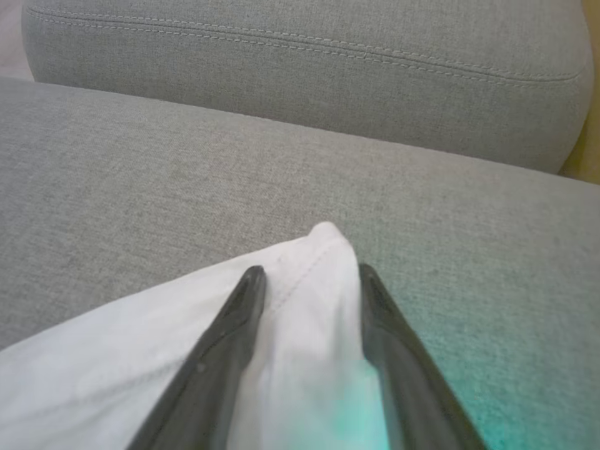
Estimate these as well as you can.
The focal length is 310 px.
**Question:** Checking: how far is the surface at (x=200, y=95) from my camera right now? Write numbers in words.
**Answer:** eleven inches

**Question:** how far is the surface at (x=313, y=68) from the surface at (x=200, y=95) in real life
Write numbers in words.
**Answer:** four inches

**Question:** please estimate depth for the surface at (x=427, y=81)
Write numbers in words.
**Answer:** ten inches

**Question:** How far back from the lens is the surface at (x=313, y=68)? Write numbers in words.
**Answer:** ten inches

